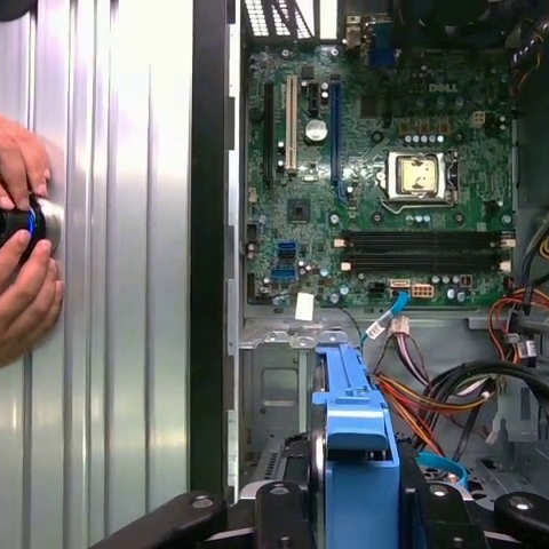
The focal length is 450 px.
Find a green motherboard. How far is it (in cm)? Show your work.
Location: (380, 188)
Endpoints: (379, 68), (379, 304)
Span in pixels = 304 - 68 = 236 px
Physical span ≈ 22.0 cm
Distance from the camera = focal length * physical span / span in pixels = 450 * 22.0 / 236 = 41.9 cm
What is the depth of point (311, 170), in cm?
41.7
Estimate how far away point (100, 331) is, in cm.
43.3
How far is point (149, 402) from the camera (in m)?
0.432
